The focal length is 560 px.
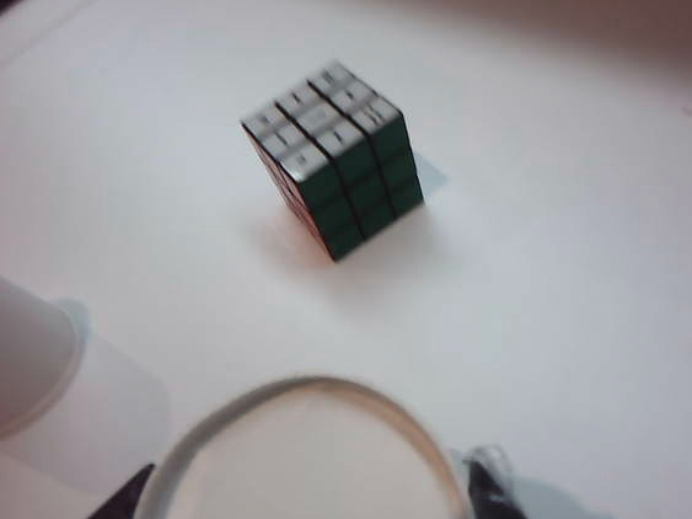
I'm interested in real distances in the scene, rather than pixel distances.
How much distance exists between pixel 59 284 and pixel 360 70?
8.86 inches

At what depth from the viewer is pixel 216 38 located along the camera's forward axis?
436 millimetres

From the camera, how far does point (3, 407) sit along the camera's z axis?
271 mm

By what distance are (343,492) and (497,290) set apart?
0.179 meters

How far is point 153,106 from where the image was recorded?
409 mm

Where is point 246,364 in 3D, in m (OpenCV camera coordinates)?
(-0.047, 0.049, 0.266)

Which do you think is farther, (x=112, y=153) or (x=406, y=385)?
(x=112, y=153)

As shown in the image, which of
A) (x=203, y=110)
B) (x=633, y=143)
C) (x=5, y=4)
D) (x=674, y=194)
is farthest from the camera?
(x=5, y=4)

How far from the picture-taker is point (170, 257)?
12.57 inches

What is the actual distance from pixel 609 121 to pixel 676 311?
11.2 cm

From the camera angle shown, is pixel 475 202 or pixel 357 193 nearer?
pixel 357 193

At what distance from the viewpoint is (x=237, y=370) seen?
0.266 m

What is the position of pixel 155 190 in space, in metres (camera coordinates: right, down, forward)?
(-0.119, -0.043, 0.355)

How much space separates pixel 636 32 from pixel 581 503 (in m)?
0.260

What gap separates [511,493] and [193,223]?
0.729 feet

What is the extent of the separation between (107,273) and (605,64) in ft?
0.999

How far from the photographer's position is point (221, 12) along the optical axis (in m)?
0.457

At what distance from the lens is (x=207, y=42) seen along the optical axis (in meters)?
0.437

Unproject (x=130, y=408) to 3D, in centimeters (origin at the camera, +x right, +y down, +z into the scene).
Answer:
(-10.1, 7.0, 27.1)

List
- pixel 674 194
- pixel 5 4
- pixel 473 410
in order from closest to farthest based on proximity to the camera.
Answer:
pixel 473 410 → pixel 674 194 → pixel 5 4

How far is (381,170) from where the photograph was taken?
259mm

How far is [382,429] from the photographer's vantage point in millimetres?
91
